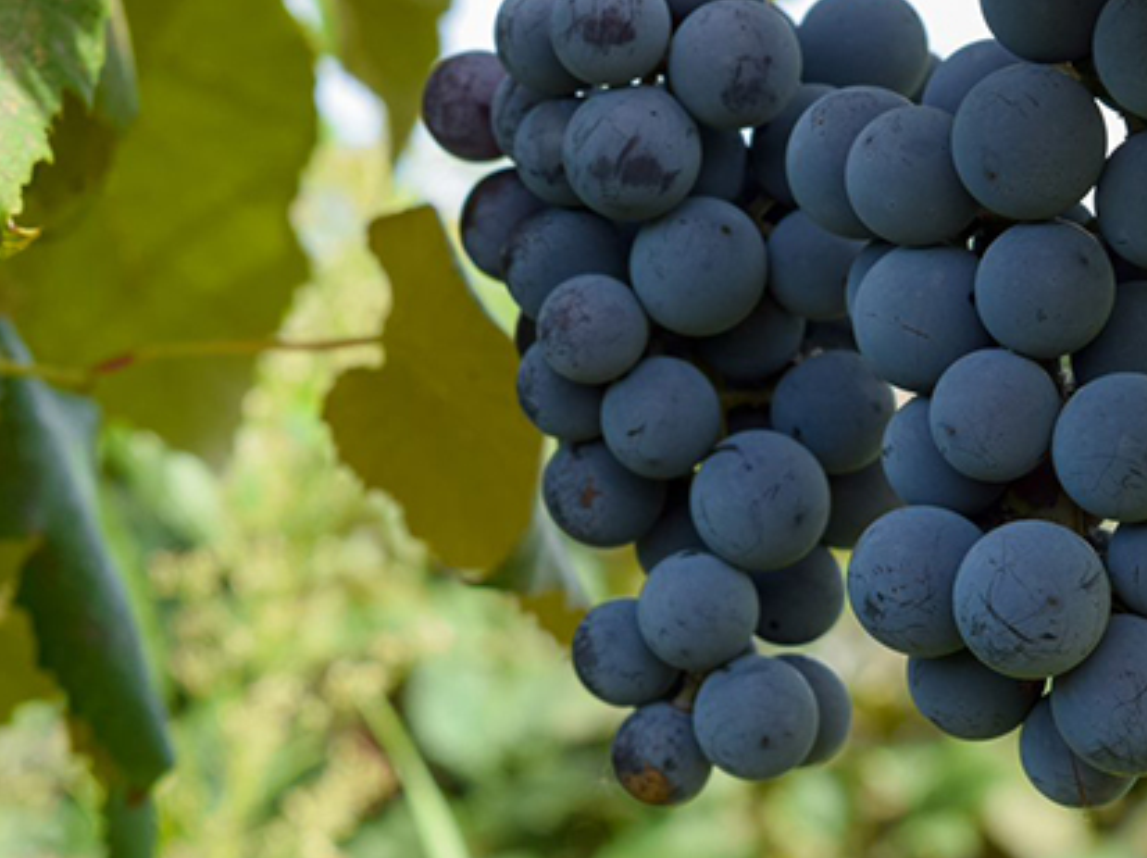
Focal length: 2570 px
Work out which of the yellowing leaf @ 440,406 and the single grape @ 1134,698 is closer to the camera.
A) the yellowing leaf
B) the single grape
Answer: B) the single grape
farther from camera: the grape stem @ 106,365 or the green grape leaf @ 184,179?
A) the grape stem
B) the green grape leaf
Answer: B) the green grape leaf
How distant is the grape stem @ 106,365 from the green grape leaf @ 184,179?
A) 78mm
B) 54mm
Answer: A) 78mm
